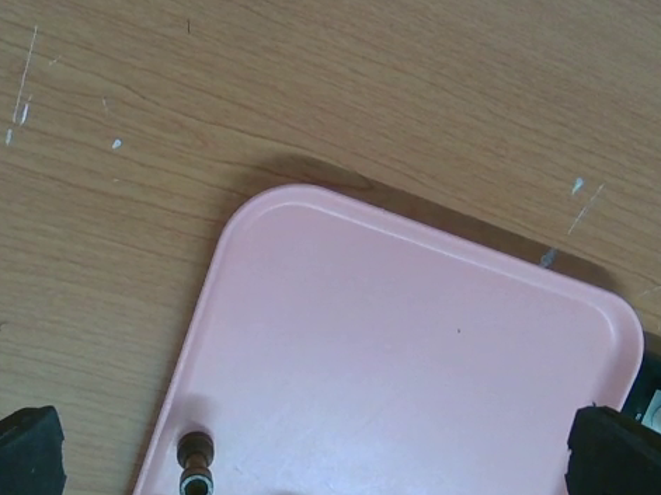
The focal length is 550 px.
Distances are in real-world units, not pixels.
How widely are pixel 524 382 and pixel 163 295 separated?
7.22 inches

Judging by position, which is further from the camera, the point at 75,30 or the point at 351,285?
the point at 351,285

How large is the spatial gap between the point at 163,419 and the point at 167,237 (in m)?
0.08

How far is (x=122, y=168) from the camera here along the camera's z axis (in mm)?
219

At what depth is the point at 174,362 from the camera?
24.0 cm

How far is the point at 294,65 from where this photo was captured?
0.745 ft

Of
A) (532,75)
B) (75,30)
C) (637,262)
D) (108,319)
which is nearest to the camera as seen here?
(75,30)

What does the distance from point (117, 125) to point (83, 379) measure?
10.9 cm

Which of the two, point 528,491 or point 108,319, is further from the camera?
point 528,491

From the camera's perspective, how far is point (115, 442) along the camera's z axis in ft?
0.79

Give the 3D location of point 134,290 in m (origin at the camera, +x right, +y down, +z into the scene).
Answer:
(-0.083, 0.018, 0.230)

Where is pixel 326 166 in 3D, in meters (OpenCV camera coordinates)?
(-0.002, -0.035, 0.239)

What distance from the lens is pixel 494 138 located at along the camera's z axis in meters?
0.25

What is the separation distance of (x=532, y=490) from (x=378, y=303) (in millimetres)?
142

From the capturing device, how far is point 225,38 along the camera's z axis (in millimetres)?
219

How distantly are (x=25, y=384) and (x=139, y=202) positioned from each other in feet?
0.30

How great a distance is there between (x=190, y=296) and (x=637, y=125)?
0.748ft

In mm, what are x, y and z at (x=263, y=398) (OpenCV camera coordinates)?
(-31, 69, 250)

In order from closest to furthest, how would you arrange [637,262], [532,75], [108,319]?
1. [108,319]
2. [532,75]
3. [637,262]

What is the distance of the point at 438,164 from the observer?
25.1 cm

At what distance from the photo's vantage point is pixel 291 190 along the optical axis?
226mm

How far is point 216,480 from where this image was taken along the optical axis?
0.25 m
